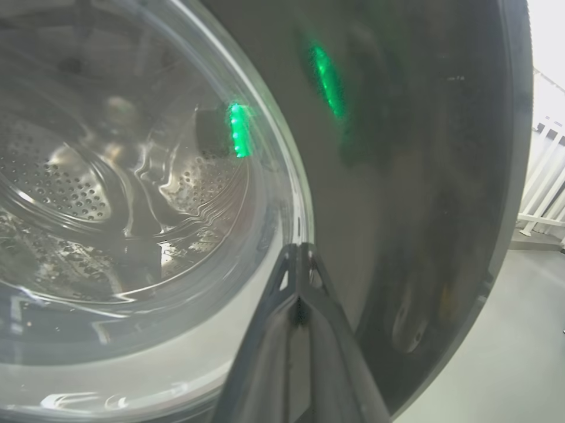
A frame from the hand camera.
Compute the depth of the spot at pixel [475, 406] in camera coordinates. No need to be exact. -> Around 70 cm.
Need depth of the spot at pixel [485, 390] from the camera. No need to be exact. -> Around 75 cm.
What's the depth to the spot at pixel [450, 399]? No need to be exact. -> Around 70 cm.
Tell me the distance between the camera and the spot at pixel [465, 371]. No need to be exact. -> Around 80 cm.
Report the point-to-point distance between the spot at pixel [465, 371] and the spot at pixel [450, 399]. No need to be exact. -> Around 15 cm.
Give the 3D distance separating the spot at pixel [485, 390] and the spot at pixel [475, 406]. No need to be exact. -> Around 8 cm.
